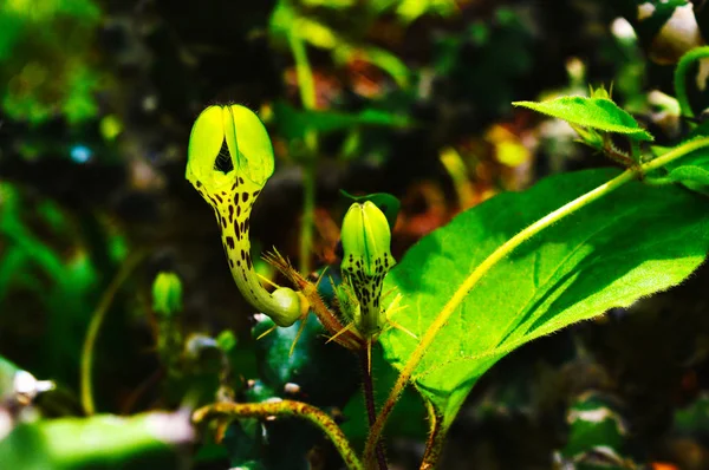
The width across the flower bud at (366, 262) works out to 0.7 cm.
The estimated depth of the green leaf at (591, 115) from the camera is 14.8 cm.
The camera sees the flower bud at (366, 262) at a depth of 14.7 cm.
